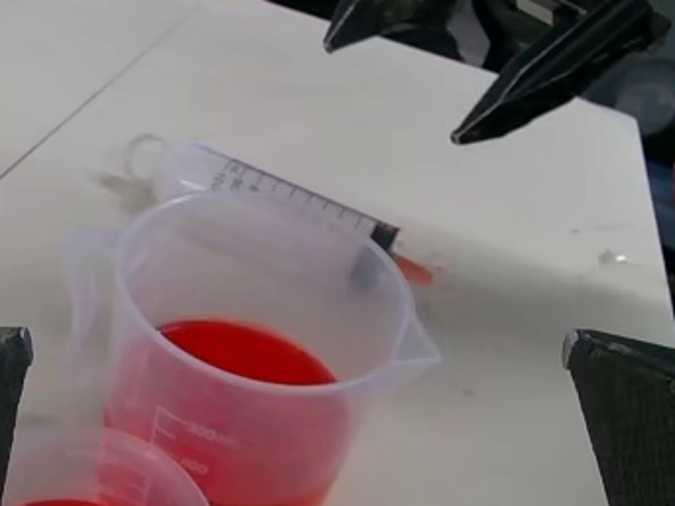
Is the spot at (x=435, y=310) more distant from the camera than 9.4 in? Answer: Yes
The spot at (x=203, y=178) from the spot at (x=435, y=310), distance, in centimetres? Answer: 15.2 cm
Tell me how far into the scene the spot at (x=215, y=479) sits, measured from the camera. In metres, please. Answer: 0.237 m
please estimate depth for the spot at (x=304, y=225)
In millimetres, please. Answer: 285 mm
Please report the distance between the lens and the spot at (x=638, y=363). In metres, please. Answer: 0.088 m
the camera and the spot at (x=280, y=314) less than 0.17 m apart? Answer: No
